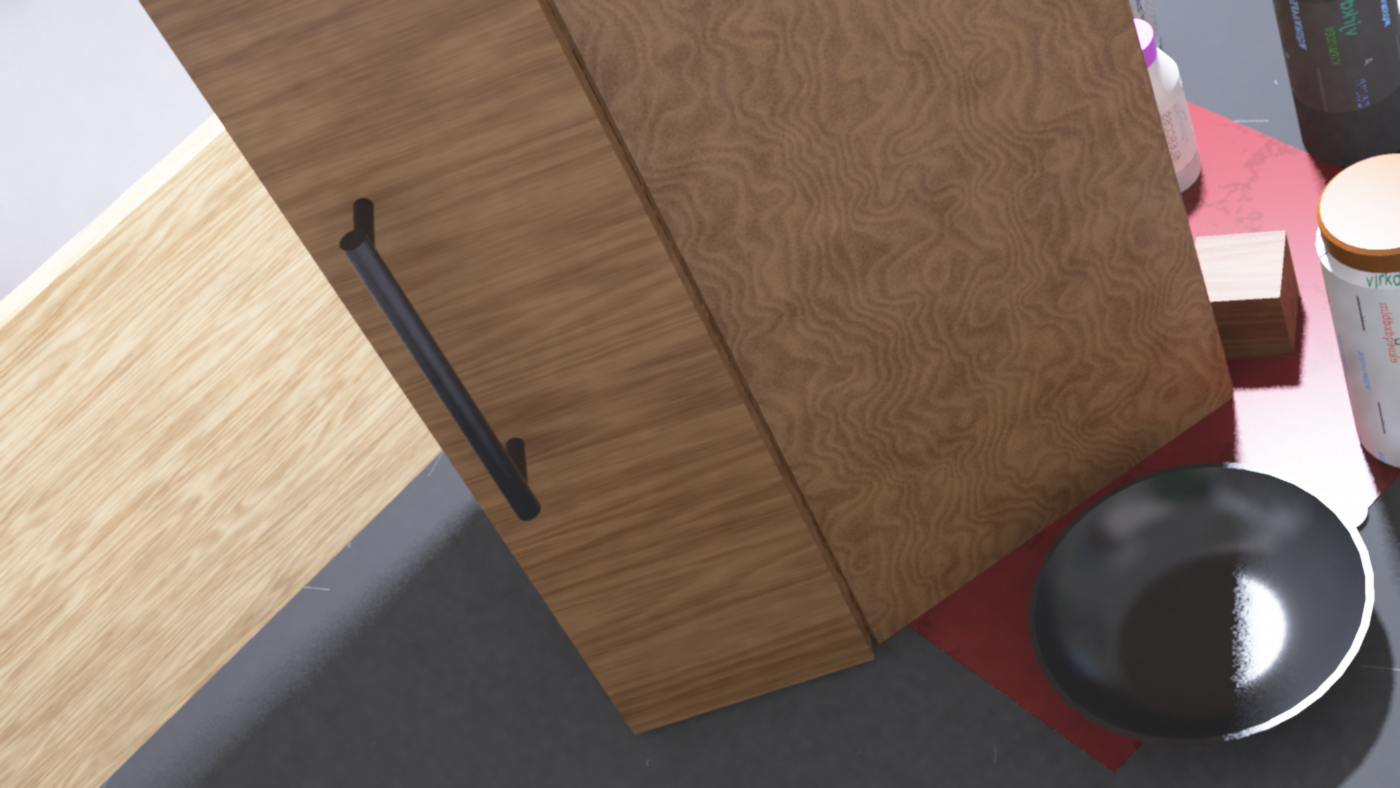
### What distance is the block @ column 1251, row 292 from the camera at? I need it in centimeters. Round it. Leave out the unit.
110

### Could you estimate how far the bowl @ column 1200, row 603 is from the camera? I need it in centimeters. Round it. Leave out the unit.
104

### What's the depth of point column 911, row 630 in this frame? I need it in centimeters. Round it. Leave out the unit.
110

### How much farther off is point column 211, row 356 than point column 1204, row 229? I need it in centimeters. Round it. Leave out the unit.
22

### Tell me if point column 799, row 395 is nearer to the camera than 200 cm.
yes

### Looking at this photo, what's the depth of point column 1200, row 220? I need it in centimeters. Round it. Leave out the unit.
120

